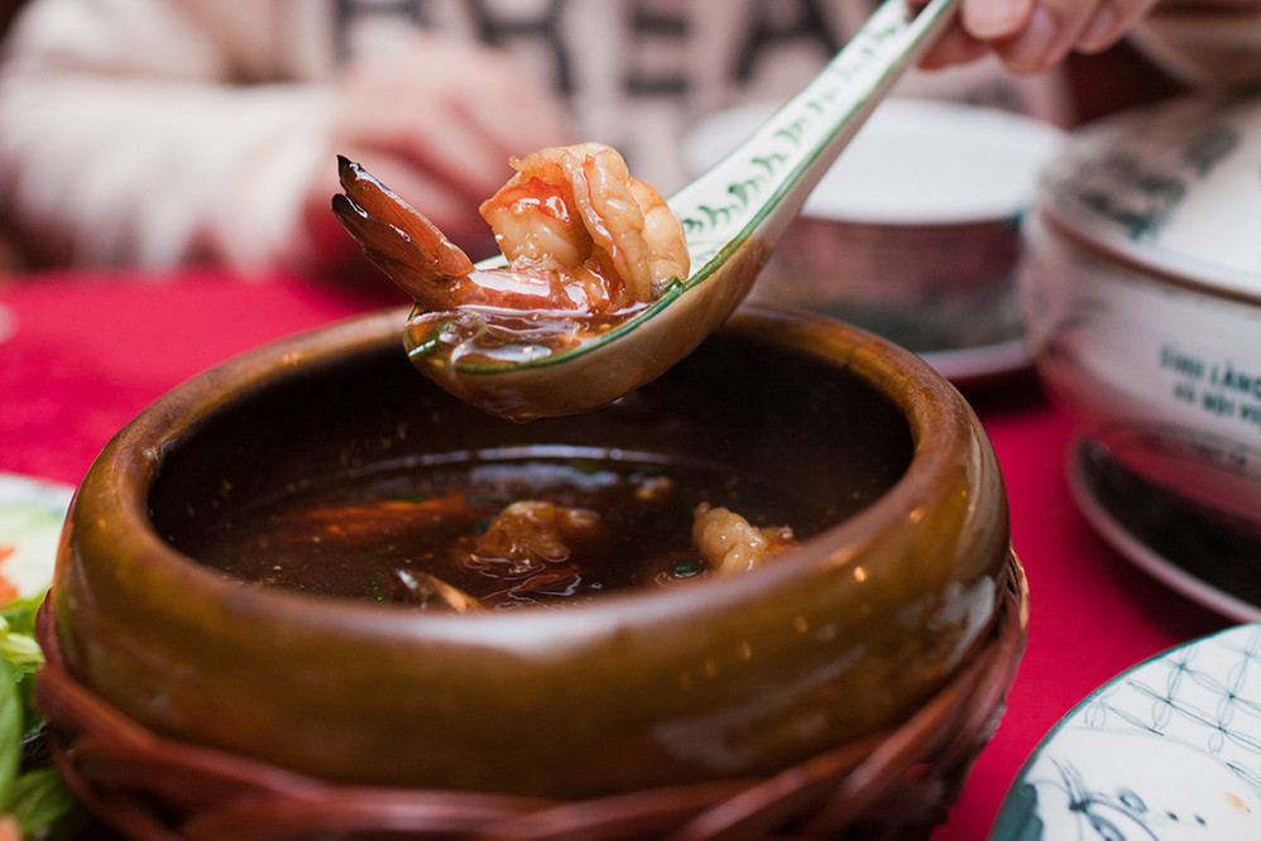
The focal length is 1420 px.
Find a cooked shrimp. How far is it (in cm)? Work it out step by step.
Position in the image: (537, 234)
Edges: (343, 224), (684, 241)
Span in pixels = sqrt((684 - 343)^2 + (241 - 224)^2) = 341 px
Real span ≈ 7.0 cm
Depth = focal length * real span / span in pixels = 1420 * 7.0 / 341 = 29.1 cm
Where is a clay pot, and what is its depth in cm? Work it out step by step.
Position in the image: (580, 658)
Edges: (49, 597), (1005, 552)
Span in pixels = sqrt((1005 - 49)^2 + (597 - 552)^2) = 957 px
Real span ≈ 15.2 cm
Depth = focal length * real span / span in pixels = 1420 * 15.2 / 957 = 22.6 cm
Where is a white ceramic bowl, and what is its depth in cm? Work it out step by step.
Position in the image: (910, 225)
Edges: (690, 164), (1019, 250)
Span in pixels = sqrt((1019 - 690)^2 + (250 - 164)^2) = 340 px
Real span ≈ 11.3 cm
Depth = focal length * real span / span in pixels = 1420 * 11.3 / 340 = 47.2 cm
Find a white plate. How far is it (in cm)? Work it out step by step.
Position in the image: (911, 162)
Edges: (684, 150), (1051, 158)
Span in pixels = sqrt((1051 - 684)^2 + (158 - 150)^2) = 367 px
Real span ≈ 14.7 cm
Depth = focal length * real span / span in pixels = 1420 * 14.7 / 367 = 56.9 cm
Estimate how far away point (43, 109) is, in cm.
75.4
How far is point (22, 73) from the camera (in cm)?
78.2
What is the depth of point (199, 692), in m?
0.218
